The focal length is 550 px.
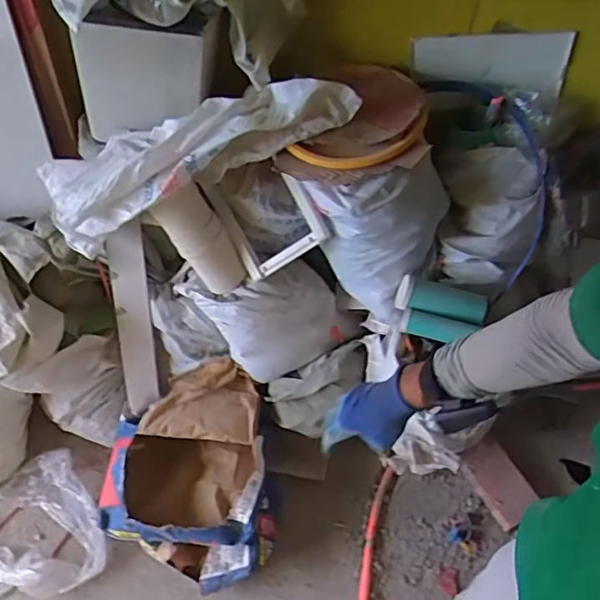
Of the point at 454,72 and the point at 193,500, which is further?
the point at 193,500

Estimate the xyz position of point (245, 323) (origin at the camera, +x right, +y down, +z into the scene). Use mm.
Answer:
(-119, 52, 1192)

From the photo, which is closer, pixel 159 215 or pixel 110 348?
pixel 159 215

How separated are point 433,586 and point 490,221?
0.842 m

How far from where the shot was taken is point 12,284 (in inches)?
48.25

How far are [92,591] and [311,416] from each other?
646 mm

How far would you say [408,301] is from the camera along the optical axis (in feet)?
3.539

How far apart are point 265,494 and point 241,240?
62.9 cm

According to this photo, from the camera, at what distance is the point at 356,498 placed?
136.0 cm

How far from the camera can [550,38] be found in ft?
3.028

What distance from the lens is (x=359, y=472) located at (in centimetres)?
139.0

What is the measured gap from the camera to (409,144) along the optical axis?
95.2 cm

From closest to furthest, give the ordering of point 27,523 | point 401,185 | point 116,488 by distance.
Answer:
point 401,185 → point 116,488 → point 27,523

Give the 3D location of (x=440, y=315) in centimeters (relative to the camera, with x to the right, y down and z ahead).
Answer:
(27.4, 3.0, 106.7)

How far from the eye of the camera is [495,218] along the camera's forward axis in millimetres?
1066

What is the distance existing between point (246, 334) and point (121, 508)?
47.6 centimetres

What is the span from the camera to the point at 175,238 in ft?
3.692

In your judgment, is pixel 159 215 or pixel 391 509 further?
pixel 391 509

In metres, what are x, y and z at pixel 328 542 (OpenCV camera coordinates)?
(0.069, 0.584, 1.317)

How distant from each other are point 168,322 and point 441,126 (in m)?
0.729

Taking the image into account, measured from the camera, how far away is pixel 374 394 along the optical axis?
0.703 m

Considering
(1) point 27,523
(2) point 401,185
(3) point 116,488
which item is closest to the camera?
(2) point 401,185

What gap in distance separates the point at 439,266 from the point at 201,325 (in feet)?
1.800
